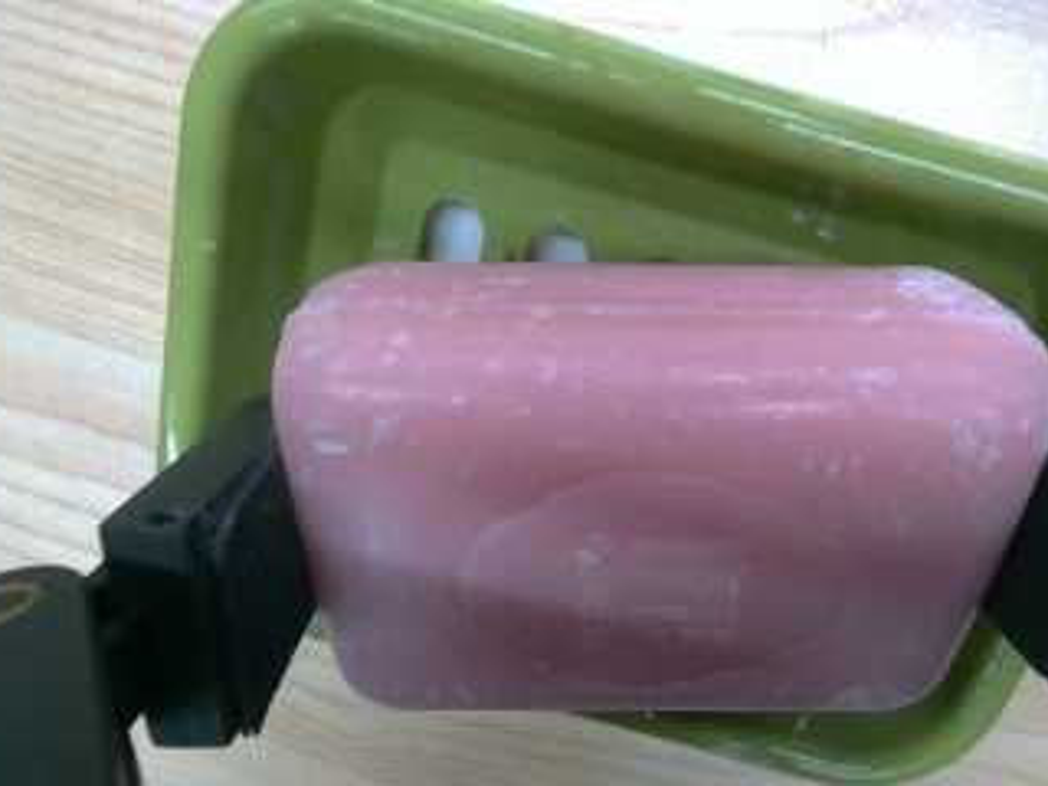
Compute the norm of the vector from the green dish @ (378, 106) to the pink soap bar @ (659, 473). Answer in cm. around 7.1 centimetres
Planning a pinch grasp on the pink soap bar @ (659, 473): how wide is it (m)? around 0.048 metres
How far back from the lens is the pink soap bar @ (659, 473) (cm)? around 6.5 centimetres
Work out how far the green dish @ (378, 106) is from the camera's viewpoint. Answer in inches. around 4.0 inches
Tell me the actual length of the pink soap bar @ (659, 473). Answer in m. around 0.072 metres
